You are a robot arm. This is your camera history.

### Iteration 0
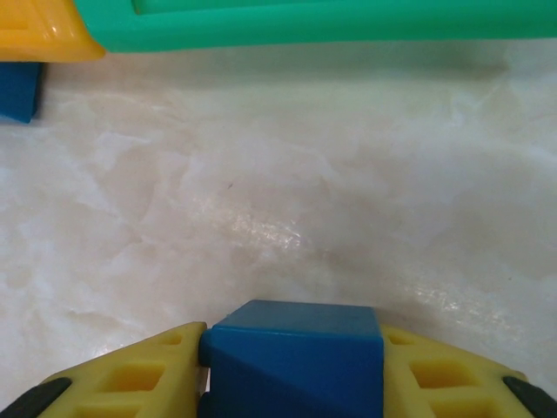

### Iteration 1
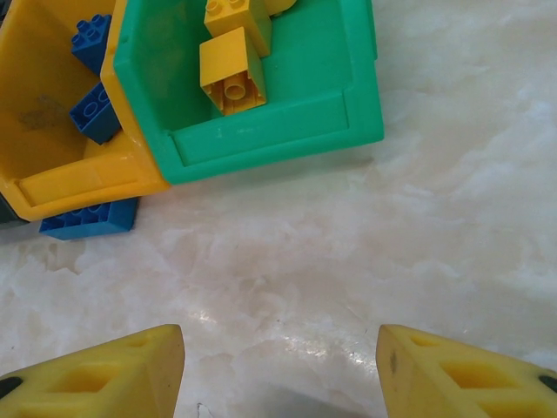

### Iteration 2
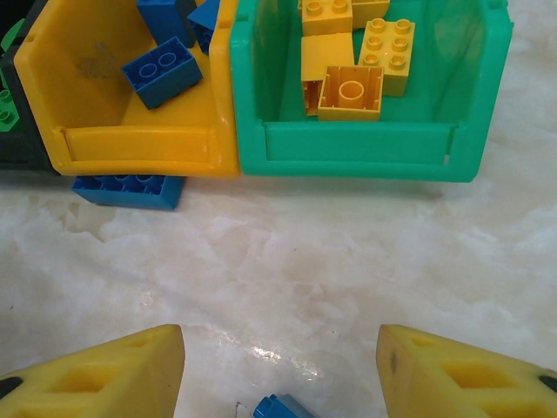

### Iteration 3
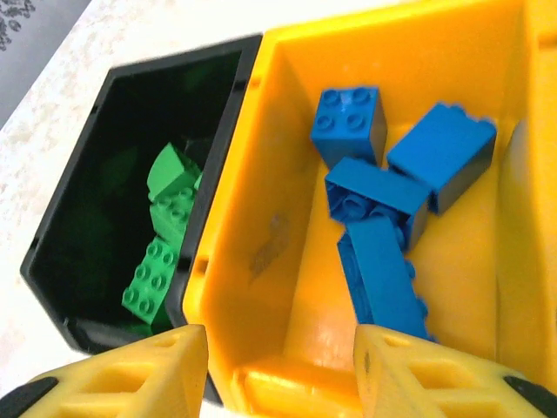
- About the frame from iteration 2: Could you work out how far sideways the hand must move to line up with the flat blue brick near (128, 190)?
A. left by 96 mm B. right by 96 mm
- A
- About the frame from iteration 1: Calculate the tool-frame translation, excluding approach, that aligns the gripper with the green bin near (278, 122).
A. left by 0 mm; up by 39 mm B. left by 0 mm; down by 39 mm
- A
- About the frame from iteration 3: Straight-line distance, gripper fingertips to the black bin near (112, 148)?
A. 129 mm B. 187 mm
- B
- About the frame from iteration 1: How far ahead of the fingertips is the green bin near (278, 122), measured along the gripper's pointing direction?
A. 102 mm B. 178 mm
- A
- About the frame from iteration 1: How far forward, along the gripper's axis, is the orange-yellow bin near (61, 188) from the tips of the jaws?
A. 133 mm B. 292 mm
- A
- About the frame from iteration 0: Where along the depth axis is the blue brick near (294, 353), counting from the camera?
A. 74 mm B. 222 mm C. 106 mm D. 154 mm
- A
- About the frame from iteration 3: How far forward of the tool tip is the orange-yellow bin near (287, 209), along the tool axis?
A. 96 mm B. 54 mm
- A
